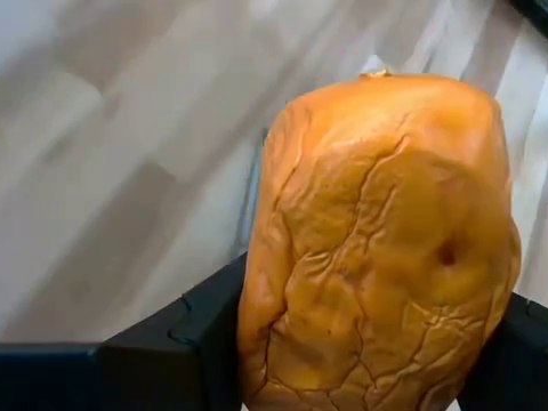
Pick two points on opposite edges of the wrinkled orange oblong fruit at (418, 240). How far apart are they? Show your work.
True span ≈ 5.0 cm
Opposite edges: (250, 240), (520, 240)
Apparent span = 520 - 250 = 270 px
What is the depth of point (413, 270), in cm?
6.2
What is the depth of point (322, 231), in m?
0.063
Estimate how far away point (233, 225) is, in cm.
24.2
